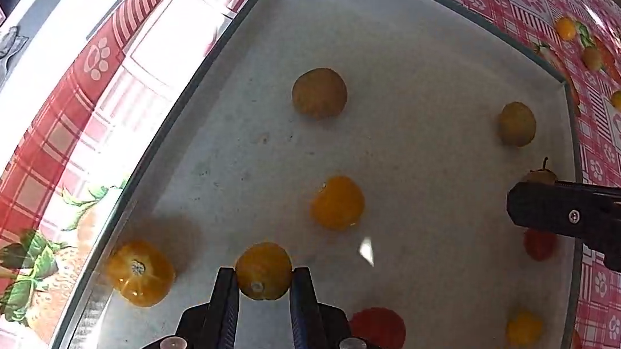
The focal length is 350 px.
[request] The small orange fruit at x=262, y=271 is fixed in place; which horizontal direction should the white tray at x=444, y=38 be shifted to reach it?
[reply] left
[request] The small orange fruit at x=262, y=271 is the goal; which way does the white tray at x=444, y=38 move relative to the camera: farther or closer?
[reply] closer
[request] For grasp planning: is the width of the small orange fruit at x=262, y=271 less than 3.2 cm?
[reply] yes
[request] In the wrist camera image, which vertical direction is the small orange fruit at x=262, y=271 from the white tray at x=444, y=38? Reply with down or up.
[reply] down
